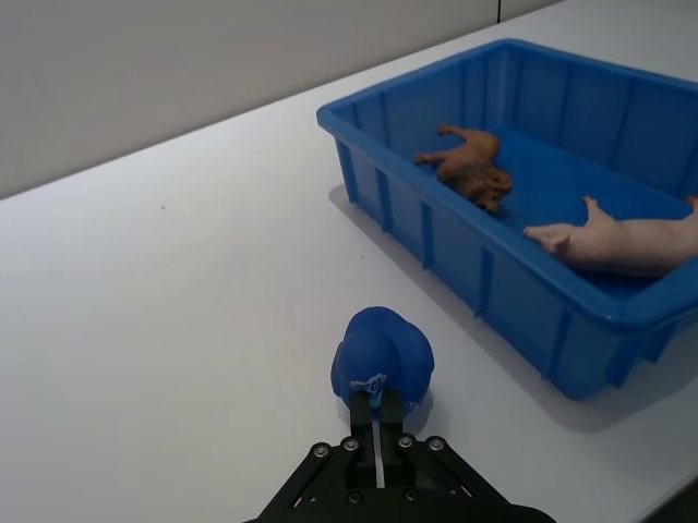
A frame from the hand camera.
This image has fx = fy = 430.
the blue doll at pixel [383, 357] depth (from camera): 16.7 cm
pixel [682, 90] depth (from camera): 23.9 cm
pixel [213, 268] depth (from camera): 27.5 cm
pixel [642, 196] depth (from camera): 27.4 cm
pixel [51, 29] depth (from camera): 37.3 cm
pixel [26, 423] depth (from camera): 20.3 cm
